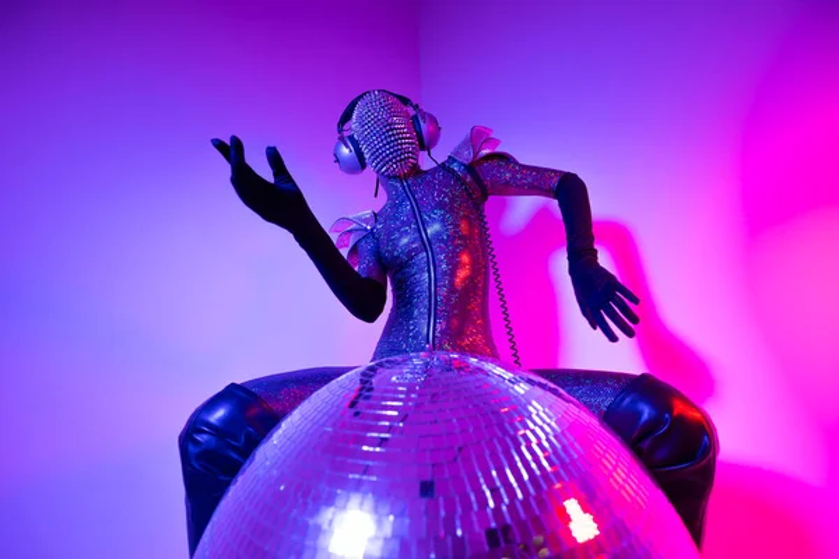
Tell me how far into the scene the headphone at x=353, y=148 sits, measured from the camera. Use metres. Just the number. 1.34
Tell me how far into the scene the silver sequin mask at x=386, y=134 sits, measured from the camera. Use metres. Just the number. 1.27
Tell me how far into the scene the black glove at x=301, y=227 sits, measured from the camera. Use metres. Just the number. 1.04
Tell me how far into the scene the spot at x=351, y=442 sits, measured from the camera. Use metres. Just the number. 0.48
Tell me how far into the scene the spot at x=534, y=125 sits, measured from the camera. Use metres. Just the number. 1.60
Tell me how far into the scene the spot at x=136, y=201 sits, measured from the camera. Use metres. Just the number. 1.38
